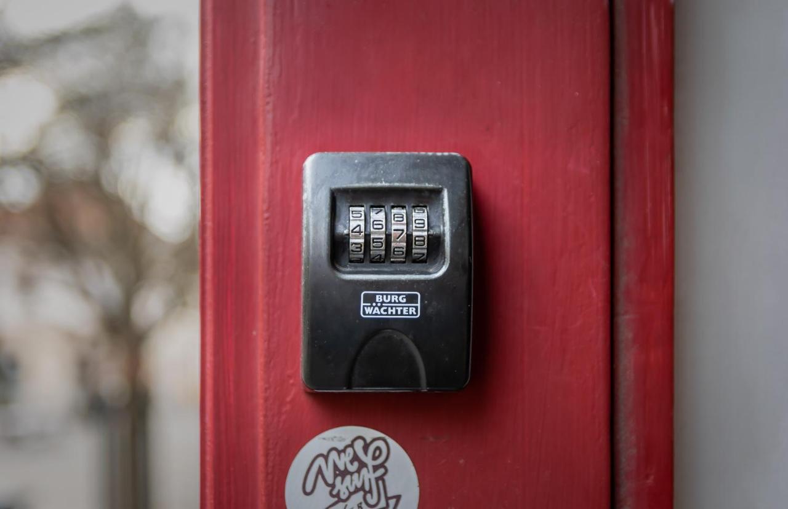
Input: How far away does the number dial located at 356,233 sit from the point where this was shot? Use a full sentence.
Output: The distance between the lens and the number dial located at 356,233 is 26.0 centimeters.
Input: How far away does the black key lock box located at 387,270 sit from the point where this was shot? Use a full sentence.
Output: The distance between the lens and the black key lock box located at 387,270 is 26.1 centimeters.
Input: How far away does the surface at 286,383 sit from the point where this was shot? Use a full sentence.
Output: The distance between the lens and the surface at 286,383 is 28.0 centimeters.
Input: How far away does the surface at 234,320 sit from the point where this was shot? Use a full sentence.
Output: The distance between the lens and the surface at 234,320 is 28.4 centimeters.
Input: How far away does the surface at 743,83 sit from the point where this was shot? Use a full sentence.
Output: The distance between the lens and the surface at 743,83 is 34.4 centimeters.
